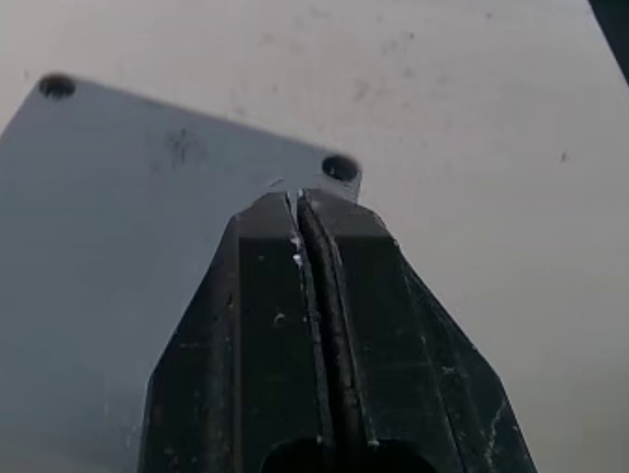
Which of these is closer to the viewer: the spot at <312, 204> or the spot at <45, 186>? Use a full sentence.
From the camera's viewpoint, the closer of the spot at <312, 204> and the spot at <45, 186> is the spot at <312, 204>.
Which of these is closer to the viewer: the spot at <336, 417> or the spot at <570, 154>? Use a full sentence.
From the camera's viewpoint, the closer of the spot at <336, 417> and the spot at <570, 154> is the spot at <336, 417>.
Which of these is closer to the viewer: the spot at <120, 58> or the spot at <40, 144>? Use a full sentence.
From the camera's viewpoint, the closer of the spot at <120, 58> and the spot at <40, 144> is the spot at <40, 144>.
